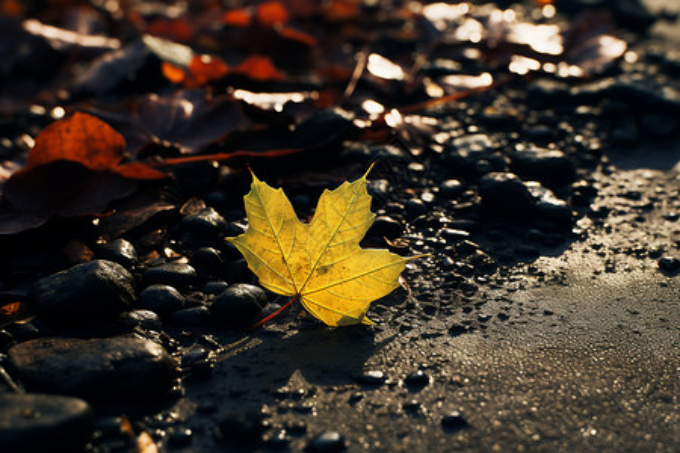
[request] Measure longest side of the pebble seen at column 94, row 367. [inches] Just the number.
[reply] 2.7
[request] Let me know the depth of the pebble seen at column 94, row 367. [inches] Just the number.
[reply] 17.2
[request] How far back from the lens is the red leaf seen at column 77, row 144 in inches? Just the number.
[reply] 21.7
